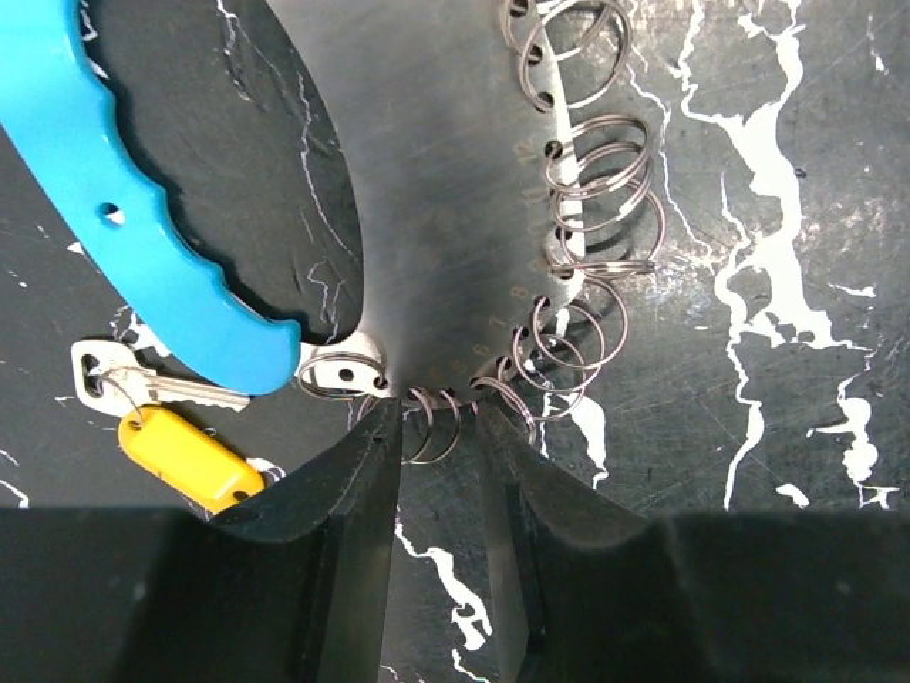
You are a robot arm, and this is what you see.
**Question:** Suppose the bare silver key @ (118, 384) moved straight down the image without any sideways drift. Would it end up in the right half of the frame?
A) yes B) no
**Answer:** B) no

**Question:** If the gripper moved right, as seen from its wrist camera, would that carry it toward the yellow key @ (159, 441)?
A) yes B) no
**Answer:** B) no

**Question:** If the bare silver key @ (118, 384) were pushed sideways toward the image's middle, would it go left or right?
A) right B) left
**Answer:** A) right

